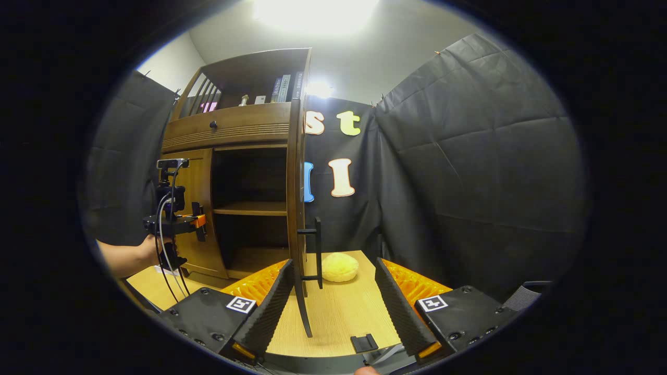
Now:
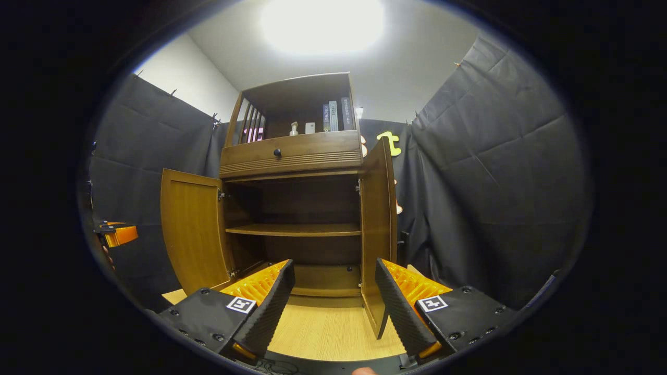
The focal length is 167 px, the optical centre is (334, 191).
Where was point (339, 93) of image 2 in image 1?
[295, 67]
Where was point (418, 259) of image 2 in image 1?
[369, 244]
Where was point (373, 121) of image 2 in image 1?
[339, 100]
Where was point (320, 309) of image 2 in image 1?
hidden
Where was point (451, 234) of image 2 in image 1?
[404, 221]
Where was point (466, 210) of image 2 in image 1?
[421, 197]
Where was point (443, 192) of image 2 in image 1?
[398, 177]
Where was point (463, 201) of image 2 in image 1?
[419, 188]
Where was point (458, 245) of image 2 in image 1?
[411, 233]
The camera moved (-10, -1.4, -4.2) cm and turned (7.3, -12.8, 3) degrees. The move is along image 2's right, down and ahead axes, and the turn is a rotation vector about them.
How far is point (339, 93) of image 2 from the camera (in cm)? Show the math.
In image 1: (295, 67)
Lens distortion: too large to triangulate
Depth ≈ 75.6 cm
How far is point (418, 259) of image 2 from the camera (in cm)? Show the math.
In image 1: (369, 244)
Lens distortion: too large to triangulate
Depth ≈ 113.4 cm
